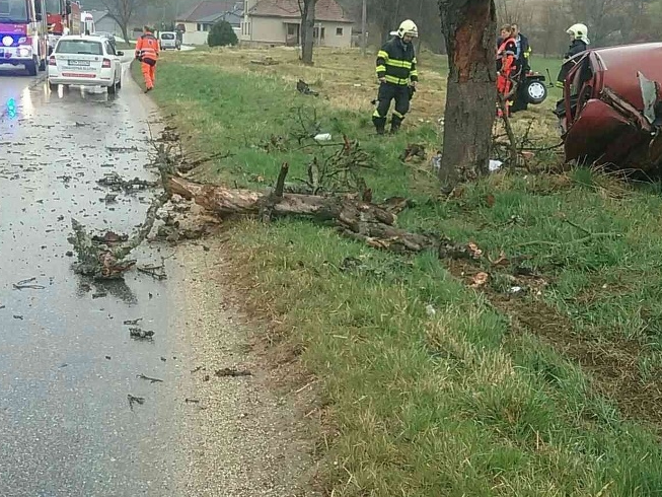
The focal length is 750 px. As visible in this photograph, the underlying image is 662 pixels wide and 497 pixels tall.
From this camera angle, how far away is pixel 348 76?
2961 cm

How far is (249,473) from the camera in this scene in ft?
11.1

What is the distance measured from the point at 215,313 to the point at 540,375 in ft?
7.75

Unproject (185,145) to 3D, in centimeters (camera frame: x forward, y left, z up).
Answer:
(1192, 234, 165)

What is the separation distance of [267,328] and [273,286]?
1.71 feet

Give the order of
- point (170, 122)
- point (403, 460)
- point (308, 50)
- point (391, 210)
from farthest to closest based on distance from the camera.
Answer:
point (308, 50)
point (170, 122)
point (391, 210)
point (403, 460)

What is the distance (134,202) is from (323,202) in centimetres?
247

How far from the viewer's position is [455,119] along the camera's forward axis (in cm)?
834

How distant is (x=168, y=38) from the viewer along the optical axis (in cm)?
7096

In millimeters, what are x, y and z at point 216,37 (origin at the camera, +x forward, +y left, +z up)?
(66433, 10260, 18935)

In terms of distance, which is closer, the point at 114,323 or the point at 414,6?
the point at 114,323

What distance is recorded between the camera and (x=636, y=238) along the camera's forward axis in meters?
6.15

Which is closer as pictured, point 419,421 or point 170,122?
point 419,421

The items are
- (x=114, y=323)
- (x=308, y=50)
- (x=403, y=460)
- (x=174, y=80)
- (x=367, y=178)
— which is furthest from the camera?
(x=308, y=50)

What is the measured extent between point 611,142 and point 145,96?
51.9 ft

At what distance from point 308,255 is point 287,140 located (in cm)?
564

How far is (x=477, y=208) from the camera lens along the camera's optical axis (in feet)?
24.0

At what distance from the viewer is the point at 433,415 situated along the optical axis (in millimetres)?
3481

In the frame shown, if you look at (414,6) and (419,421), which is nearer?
(419,421)

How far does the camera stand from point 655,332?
15.1ft

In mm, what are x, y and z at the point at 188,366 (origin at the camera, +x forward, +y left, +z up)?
(4476, 854, -705)

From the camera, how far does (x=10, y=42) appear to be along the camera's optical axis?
2551cm

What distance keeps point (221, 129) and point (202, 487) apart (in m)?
9.81
